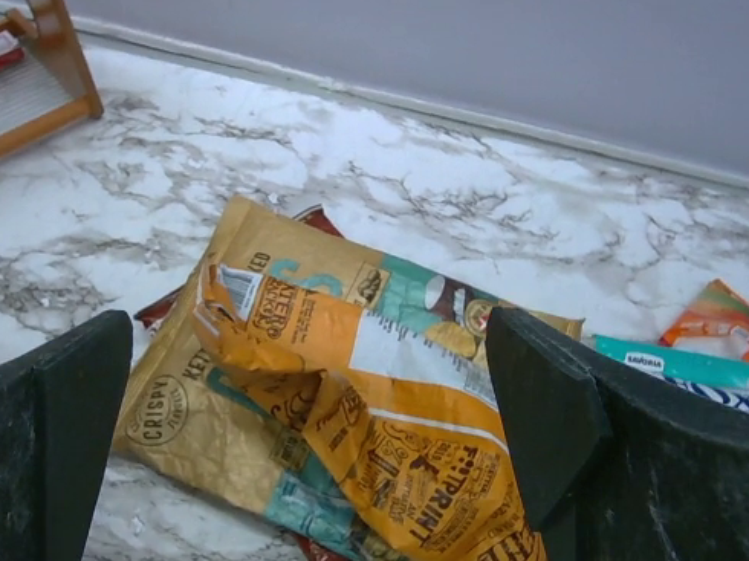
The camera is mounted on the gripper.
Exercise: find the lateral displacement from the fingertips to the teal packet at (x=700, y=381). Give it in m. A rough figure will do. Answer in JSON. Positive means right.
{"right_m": 0.23}
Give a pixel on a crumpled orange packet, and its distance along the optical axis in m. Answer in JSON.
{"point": [364, 404], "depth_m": 0.35}
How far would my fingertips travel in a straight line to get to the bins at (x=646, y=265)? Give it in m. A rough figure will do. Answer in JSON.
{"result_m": null}
